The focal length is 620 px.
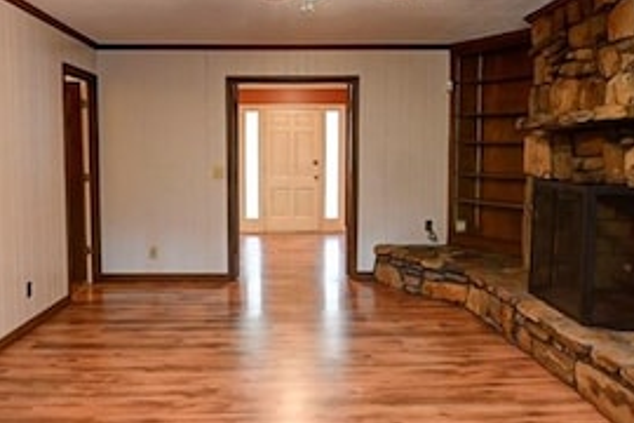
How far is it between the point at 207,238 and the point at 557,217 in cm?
332

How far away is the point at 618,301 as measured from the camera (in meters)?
3.52

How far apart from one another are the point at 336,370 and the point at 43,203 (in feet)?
8.51

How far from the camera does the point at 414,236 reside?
623 centimetres

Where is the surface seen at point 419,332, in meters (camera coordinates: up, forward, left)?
(-0.84, 4.43, -0.71)

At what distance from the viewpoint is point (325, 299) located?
17.6 feet

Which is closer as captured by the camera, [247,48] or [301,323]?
[301,323]

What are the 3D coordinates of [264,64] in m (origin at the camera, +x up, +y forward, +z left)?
(1.42, 5.90, 0.52)

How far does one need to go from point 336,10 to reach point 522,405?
2899 mm

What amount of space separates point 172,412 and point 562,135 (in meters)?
3.06

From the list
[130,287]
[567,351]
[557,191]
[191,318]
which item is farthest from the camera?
[130,287]

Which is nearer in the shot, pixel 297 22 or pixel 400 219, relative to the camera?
pixel 297 22

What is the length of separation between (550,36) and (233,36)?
2.62 m

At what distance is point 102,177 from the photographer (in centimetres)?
595

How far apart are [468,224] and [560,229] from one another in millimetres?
2115

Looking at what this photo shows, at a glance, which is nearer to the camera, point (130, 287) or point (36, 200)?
point (36, 200)

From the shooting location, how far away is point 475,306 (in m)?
4.86

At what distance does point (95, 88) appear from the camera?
19.1 ft

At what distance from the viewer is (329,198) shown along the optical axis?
9.88 meters

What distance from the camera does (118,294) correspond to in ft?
18.1

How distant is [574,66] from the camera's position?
4.09 metres

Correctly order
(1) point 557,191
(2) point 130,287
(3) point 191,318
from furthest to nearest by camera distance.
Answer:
(2) point 130,287
(3) point 191,318
(1) point 557,191

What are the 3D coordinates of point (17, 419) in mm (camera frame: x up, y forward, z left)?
(-994, 2980, 1446)
